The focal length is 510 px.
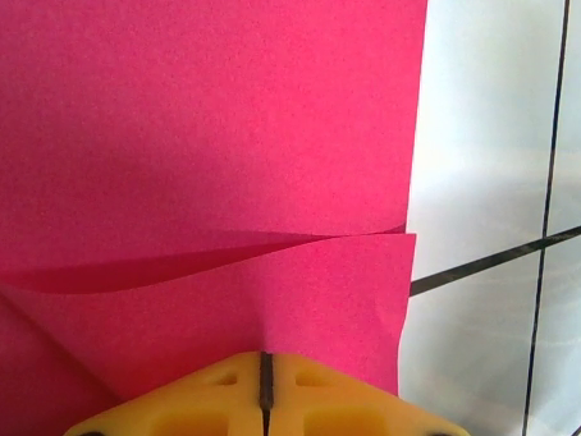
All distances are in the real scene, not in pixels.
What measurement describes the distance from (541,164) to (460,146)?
0.057 metres

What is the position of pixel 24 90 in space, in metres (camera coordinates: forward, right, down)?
(0.061, -0.033, -0.016)

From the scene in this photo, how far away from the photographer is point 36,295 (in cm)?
6.6

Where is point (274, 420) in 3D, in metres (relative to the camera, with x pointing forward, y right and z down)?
(0.069, -0.002, 0.027)

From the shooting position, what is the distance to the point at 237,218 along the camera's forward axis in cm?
8.8

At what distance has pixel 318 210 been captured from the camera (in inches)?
3.99

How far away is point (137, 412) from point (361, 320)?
5.9cm

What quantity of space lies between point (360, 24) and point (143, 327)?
0.072m

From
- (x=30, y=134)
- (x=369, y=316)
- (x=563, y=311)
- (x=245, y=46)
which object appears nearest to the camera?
(x=30, y=134)

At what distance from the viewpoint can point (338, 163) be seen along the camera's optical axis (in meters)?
0.104

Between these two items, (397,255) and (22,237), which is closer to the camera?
(22,237)

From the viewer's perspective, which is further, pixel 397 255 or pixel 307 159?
pixel 397 255

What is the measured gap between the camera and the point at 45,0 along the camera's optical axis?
0.199ft

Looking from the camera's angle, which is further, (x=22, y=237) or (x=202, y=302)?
(x=202, y=302)

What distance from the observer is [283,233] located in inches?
3.78

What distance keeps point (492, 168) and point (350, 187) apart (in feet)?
0.210

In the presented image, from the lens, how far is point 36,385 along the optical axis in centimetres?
6.8

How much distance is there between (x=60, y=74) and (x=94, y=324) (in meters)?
0.035

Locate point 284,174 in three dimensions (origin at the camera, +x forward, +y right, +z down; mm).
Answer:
(94, -1, -8)

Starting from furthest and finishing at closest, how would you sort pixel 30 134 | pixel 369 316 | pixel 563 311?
pixel 563 311
pixel 369 316
pixel 30 134

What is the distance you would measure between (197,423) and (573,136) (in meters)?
0.179

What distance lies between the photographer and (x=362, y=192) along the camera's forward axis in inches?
4.35

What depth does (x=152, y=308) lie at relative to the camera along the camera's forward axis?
7.8 centimetres
